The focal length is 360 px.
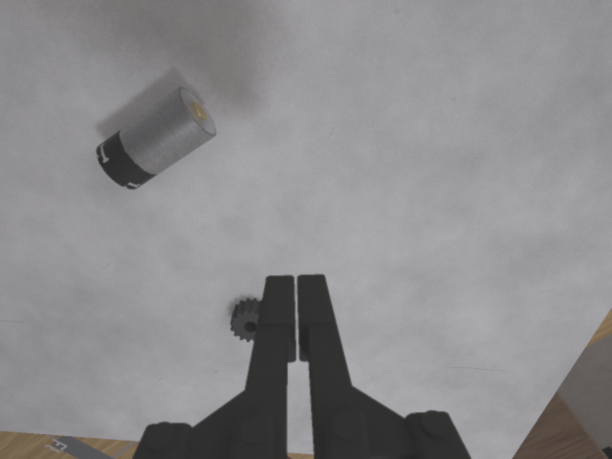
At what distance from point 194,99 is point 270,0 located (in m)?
0.055

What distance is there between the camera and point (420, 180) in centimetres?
20.0

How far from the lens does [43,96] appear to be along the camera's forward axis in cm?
17.7

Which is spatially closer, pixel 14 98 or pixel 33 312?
pixel 14 98

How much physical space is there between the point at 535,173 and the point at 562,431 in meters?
1.296

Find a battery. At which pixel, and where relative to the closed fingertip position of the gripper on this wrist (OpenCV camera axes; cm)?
(156, 140), offset (-6.3, -5.8, 5.6)

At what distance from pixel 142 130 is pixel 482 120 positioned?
165 millimetres

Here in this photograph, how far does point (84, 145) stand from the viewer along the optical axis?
0.188m

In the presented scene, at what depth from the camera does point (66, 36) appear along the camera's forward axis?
6.52 inches

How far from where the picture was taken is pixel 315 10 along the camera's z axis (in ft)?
0.536

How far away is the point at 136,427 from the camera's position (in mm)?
287

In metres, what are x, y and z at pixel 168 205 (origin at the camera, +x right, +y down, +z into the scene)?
(-0.077, -0.014, 0.203)

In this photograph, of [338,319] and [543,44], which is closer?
[543,44]

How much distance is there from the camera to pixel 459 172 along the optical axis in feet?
0.652

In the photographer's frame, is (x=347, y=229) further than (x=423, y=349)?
No

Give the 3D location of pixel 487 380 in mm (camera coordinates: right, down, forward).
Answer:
(135, 112, 272)

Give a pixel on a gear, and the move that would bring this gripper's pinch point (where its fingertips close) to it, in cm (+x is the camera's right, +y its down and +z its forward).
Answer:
(243, 316), offset (-3.5, 3.5, 11.7)

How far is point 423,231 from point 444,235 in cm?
1.3

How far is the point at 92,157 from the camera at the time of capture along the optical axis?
190 mm
